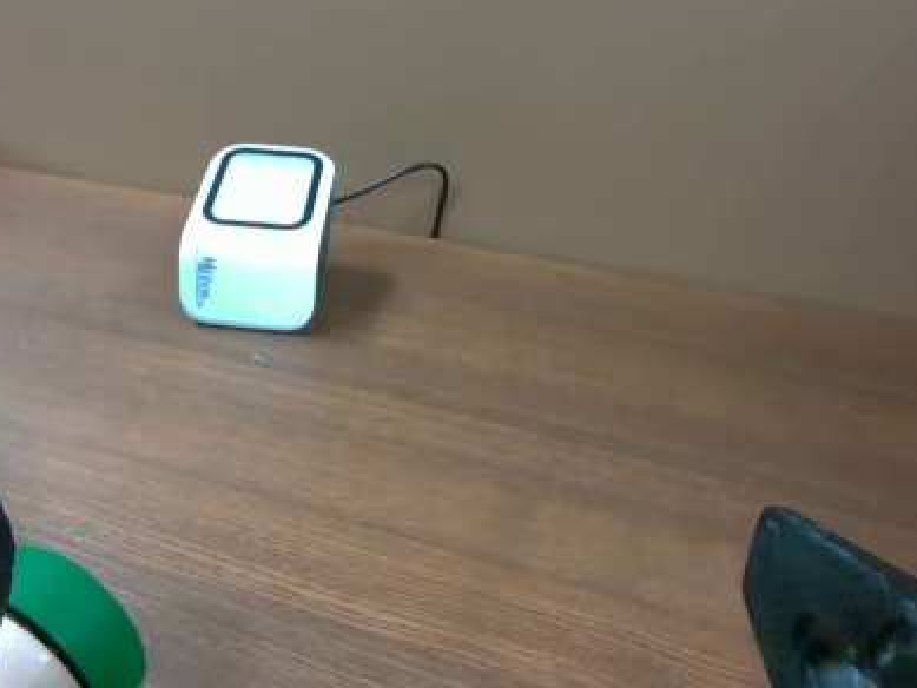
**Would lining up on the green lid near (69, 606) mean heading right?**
no

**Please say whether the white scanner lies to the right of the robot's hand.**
no

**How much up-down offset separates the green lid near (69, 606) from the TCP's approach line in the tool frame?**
down: 11.8 centimeters

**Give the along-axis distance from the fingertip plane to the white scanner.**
36.8 centimeters

